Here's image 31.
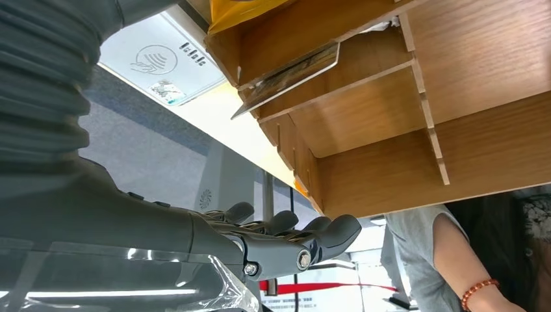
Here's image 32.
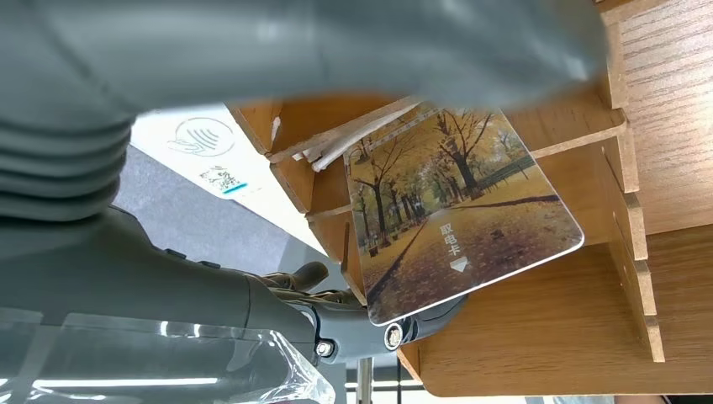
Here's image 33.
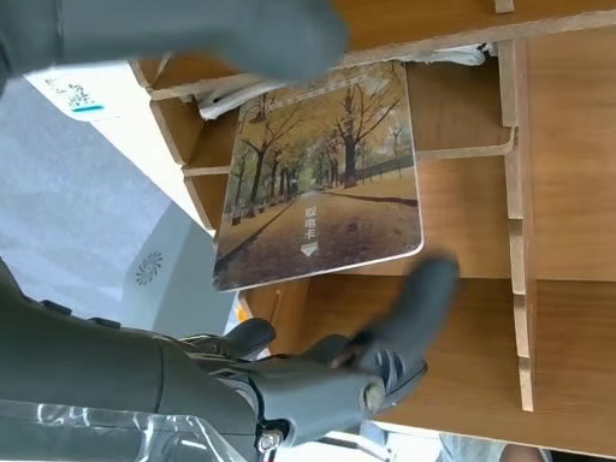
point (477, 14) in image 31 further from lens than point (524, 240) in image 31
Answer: No.
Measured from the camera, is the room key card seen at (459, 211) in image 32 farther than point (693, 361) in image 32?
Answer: No.
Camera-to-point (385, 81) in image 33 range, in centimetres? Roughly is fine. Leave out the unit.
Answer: 14
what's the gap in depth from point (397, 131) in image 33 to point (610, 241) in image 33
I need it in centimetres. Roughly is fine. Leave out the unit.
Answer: 5
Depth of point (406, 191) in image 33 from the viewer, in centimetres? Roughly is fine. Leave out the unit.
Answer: 12
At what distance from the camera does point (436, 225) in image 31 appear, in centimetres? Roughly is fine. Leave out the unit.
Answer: 39
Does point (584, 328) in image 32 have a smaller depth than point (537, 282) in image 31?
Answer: Yes.
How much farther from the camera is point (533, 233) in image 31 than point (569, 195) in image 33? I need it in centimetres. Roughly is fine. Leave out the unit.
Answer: 23
